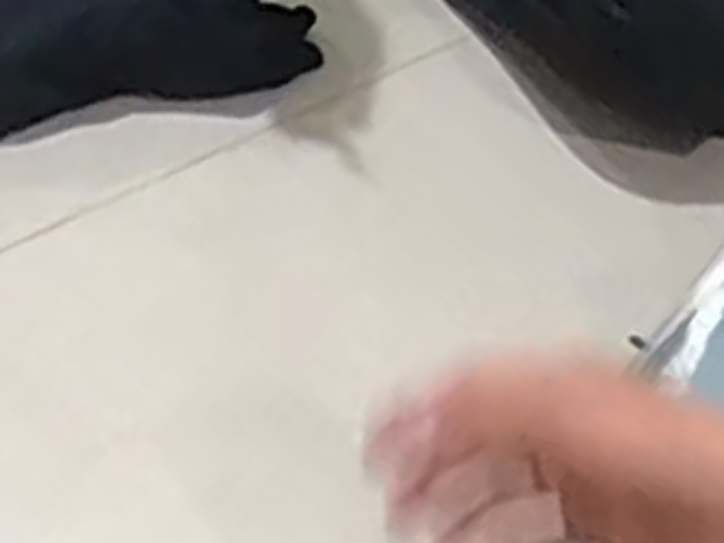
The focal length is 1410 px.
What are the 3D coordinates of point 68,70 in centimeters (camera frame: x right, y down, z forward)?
(-18.1, -12.4, 85.4)

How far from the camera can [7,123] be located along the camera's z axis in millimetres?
851

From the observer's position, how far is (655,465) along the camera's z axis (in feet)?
1.55

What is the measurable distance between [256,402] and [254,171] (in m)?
0.16

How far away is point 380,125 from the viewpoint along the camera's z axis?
87.3 cm

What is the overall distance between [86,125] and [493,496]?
16.07 inches

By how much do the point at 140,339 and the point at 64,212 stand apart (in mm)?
99

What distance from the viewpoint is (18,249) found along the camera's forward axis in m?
0.80

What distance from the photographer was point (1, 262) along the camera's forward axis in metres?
0.79

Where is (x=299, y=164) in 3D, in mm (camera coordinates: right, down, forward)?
(-38, -66, 865)

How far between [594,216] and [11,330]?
0.35 metres

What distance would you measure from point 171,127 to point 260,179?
0.211 feet

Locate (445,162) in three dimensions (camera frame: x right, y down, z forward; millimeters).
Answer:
(51, -67, 869)

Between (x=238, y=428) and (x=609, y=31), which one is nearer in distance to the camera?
(x=238, y=428)

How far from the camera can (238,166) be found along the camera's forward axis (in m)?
0.86

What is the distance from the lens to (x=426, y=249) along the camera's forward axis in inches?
33.80

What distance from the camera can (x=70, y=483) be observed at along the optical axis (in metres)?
0.71

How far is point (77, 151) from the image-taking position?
84.2 cm

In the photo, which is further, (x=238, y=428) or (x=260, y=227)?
(x=260, y=227)

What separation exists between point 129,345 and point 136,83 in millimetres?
180
